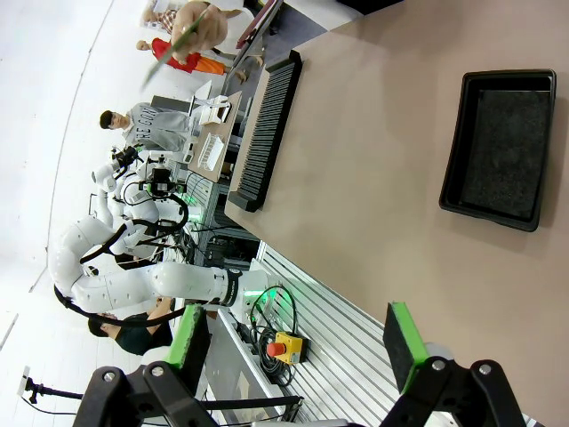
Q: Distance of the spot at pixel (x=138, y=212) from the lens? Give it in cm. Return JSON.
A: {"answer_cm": 106}
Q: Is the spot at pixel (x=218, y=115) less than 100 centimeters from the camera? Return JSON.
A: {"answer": false}
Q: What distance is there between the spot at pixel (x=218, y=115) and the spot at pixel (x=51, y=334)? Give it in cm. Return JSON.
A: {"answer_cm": 341}
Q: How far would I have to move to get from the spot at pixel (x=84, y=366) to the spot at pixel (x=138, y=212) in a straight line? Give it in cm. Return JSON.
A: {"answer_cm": 304}
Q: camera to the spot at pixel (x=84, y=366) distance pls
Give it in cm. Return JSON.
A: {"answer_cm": 285}
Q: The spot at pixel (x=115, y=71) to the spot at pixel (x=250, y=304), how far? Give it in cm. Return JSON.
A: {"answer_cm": 459}
